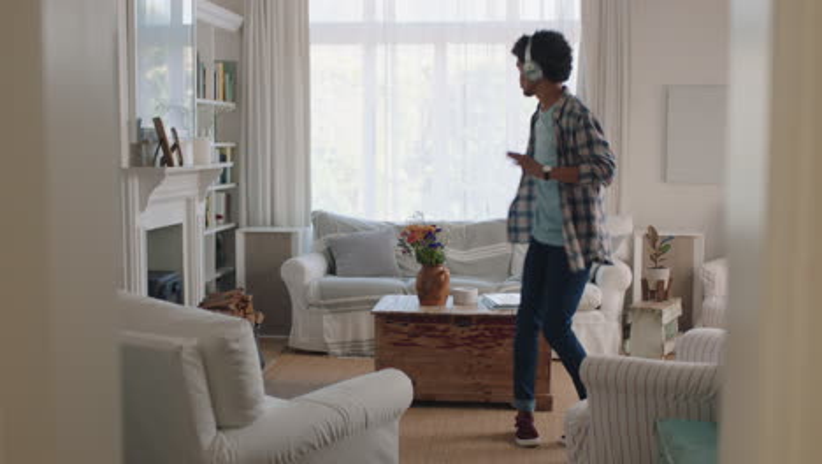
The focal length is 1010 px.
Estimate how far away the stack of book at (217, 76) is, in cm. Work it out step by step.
Opposite edges: (219, 59), (219, 101)
Physical size ≈ 27.5 cm
Size in pixels = 101 − 59 = 42 px
Depth = focal length × physical size / size in pixels = 1010 × 27.5 / 42 = 661.3 cm
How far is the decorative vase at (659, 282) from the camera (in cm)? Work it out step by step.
Opposite edges: (657, 267), (657, 301)
Physical size ≈ 20.4 cm
Size in pixels = 301 − 267 = 34 px
Depth = focal length × physical size / size in pixels = 1010 × 20.4 / 34 = 606.0 cm
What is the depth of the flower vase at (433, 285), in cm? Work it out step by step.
Opposite edges: (432, 265), (432, 306)
Physical size ≈ 19.6 cm
Size in pixels = 306 − 265 = 41 px
Depth = focal length × physical size / size in pixels = 1010 × 19.6 / 41 = 482.8 cm
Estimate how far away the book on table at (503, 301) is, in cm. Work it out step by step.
Opposite edges: (481, 300), (520, 300)
Physical size ≈ 18.5 cm
Size in pixels = 520 − 481 = 39 px
Depth = focal length × physical size / size in pixels = 1010 × 18.5 / 39 = 479.1 cm
